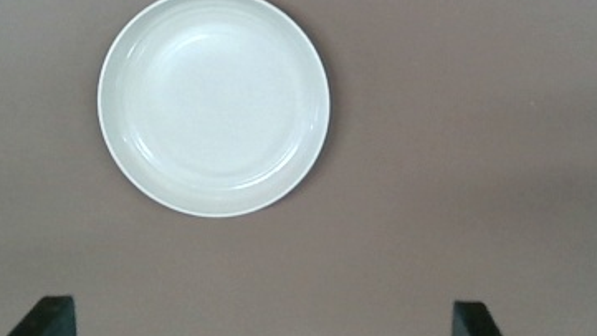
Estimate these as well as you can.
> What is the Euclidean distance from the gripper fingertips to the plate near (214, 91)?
~16.2 inches
